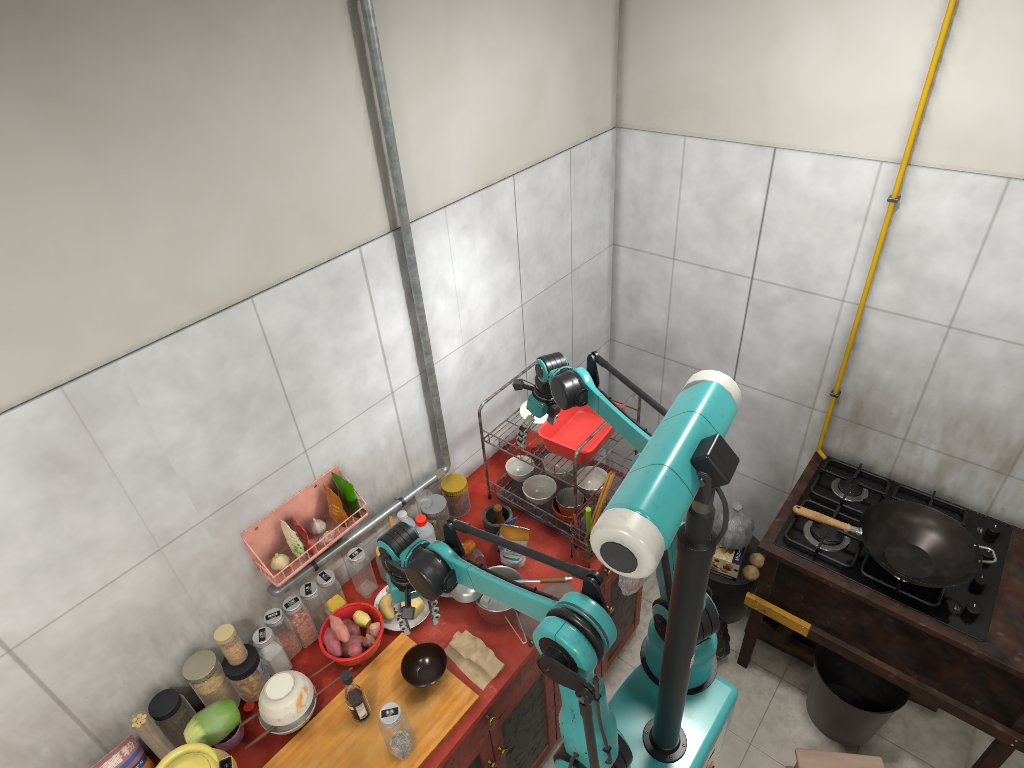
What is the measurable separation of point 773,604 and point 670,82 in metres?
1.815

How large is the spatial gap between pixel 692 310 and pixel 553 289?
57.0 centimetres

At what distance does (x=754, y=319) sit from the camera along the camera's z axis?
2.278 meters

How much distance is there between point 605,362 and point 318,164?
77.2 cm

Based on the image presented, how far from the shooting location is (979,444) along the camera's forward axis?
6.540 ft

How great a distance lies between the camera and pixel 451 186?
1716mm

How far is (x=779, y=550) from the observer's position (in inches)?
80.00

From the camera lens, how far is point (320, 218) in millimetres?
1428

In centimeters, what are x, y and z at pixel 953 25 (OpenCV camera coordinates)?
(108.4, -88.0, 154.0)

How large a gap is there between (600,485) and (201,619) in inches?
47.87

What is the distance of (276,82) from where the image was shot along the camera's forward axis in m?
1.246

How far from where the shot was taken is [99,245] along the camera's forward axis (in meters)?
1.099

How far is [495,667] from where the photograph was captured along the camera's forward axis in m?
1.655

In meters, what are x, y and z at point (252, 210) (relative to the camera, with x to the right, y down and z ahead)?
(-0.536, -0.359, 1.296)

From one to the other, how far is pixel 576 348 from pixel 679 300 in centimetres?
44.6

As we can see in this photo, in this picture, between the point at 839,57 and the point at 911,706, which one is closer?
the point at 839,57

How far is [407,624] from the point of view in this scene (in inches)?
52.67

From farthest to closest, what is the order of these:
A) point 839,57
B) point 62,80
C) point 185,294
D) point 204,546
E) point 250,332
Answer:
point 839,57 → point 204,546 → point 250,332 → point 185,294 → point 62,80

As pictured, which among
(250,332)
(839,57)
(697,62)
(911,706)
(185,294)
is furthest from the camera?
(911,706)

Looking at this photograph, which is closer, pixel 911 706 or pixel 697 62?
pixel 697 62

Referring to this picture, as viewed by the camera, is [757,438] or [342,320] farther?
[757,438]

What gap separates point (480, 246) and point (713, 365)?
113.5 centimetres

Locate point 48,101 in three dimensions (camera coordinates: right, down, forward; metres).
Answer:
(-0.723, -0.440, 0.978)
